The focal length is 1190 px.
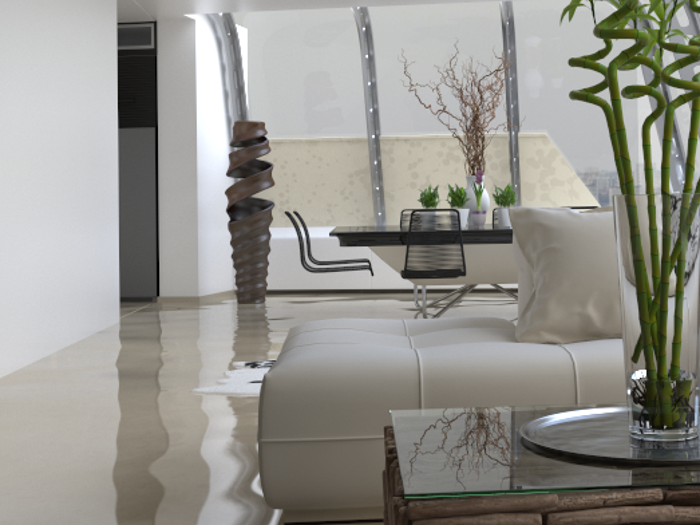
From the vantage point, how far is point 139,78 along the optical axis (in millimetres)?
12498

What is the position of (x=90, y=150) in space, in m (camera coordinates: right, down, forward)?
(-1.97, -0.86, 9.29)

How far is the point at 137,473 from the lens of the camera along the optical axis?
4356 millimetres

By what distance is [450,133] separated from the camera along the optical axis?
13.0m

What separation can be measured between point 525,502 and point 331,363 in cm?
149

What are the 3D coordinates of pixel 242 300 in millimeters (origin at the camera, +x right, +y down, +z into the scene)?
(-1052, 372, 12042)

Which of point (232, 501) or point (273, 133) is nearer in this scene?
point (232, 501)

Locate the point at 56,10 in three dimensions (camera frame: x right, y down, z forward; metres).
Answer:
(-1.99, -1.73, 8.26)

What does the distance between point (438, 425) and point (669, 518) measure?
0.76m

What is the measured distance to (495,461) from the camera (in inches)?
91.8

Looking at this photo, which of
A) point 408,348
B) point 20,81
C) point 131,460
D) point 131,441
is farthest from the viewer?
point 20,81

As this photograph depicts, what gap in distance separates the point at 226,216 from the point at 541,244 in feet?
30.9

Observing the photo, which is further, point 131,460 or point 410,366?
point 131,460

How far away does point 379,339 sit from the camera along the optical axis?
405 centimetres

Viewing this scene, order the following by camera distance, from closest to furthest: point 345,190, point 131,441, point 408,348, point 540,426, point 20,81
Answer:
point 540,426
point 408,348
point 131,441
point 20,81
point 345,190

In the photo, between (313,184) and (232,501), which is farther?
(313,184)

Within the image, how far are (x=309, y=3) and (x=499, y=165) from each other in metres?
2.92

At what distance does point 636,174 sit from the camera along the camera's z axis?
1262 centimetres

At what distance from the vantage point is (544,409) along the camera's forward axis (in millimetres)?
2903

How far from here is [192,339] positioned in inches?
347

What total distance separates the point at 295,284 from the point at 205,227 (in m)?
1.25

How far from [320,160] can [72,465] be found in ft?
29.6

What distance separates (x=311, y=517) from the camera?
355 cm
